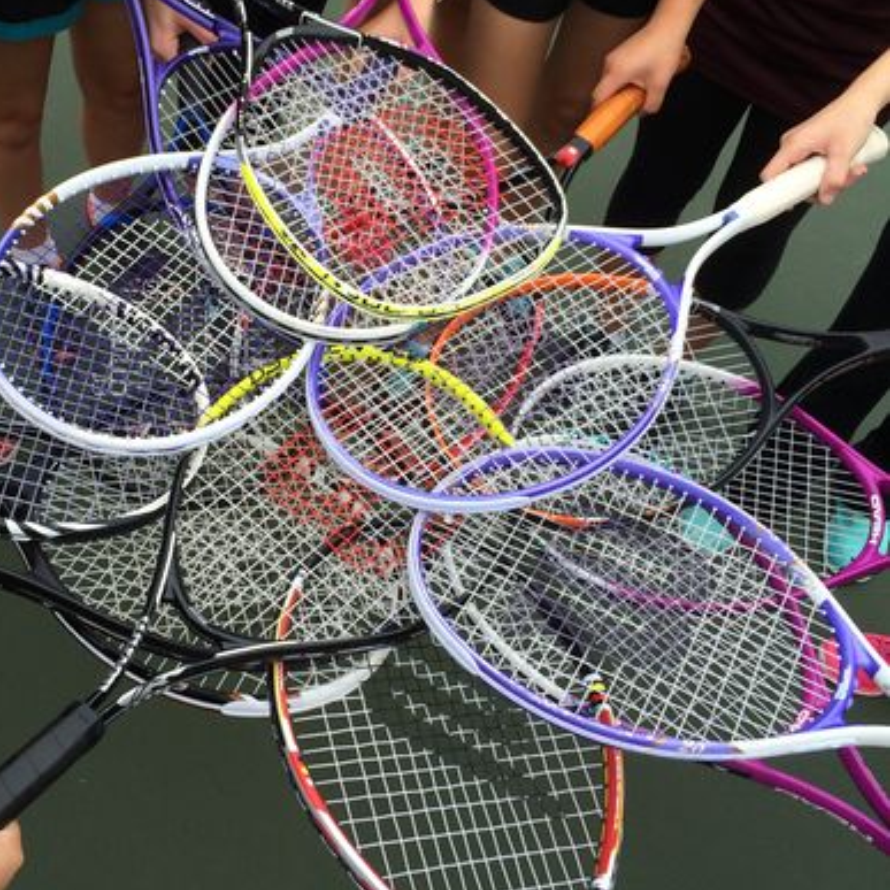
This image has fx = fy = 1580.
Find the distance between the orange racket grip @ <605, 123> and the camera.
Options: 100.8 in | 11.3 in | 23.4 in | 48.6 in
48.6 in
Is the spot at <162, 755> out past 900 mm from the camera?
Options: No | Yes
Yes
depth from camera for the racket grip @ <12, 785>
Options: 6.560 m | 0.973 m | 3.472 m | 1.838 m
0.973 m
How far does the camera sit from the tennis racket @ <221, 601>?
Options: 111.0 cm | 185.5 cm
111.0 cm
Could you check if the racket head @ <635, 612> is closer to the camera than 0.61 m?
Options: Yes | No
No
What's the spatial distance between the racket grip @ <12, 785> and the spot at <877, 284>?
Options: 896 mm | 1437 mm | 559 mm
896 mm
